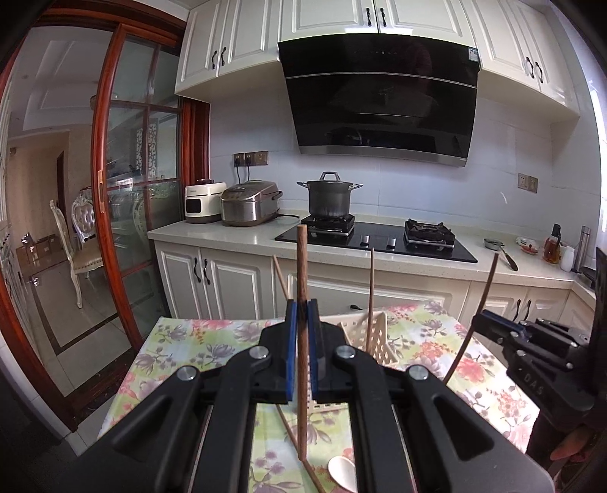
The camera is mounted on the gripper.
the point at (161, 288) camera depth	56.5 in
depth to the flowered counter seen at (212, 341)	18.9 in
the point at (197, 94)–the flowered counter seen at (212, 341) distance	57.8 in
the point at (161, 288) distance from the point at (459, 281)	68.1 in
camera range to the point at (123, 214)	42.2 in
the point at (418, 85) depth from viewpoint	29.6 in
